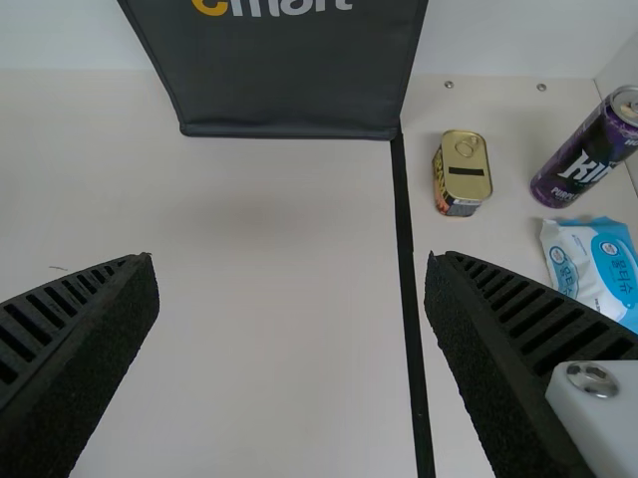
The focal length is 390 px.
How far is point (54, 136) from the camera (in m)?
0.532
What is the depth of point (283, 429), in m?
0.387
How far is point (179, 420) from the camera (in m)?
0.388
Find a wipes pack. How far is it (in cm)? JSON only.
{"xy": [590, 256], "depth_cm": 41.6}
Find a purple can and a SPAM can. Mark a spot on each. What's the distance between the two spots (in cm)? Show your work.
Purple can: pixel (605, 139), depth ≈ 38.8 cm
SPAM can: pixel (460, 163), depth ≈ 47.1 cm
Difference across the image ≈ 11.8 cm
Depth difference = 47.1 - 38.8 = 8.3 cm
Total distance = √(difference across the image² + depth difference²) = √(11.8² + 8.3²) = 14.4 cm
